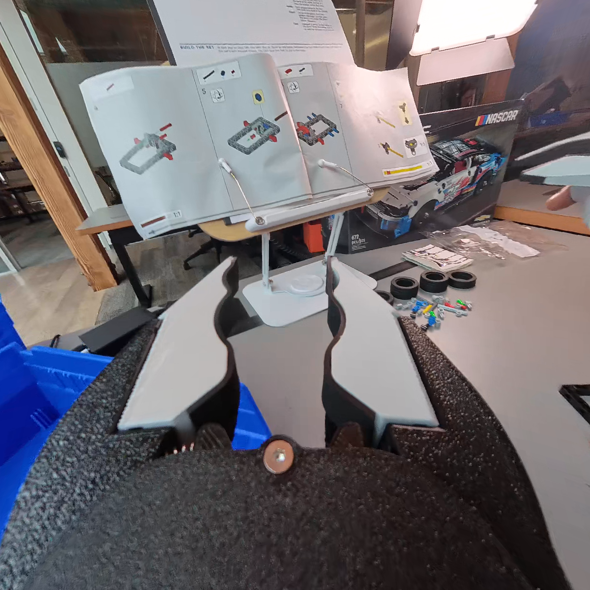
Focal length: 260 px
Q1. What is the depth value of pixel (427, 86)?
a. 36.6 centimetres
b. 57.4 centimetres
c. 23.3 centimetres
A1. b.

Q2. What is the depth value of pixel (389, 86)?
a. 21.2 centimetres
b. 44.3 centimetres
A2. b.

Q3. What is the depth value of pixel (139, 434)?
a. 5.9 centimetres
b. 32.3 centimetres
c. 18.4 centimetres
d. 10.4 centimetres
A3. a.

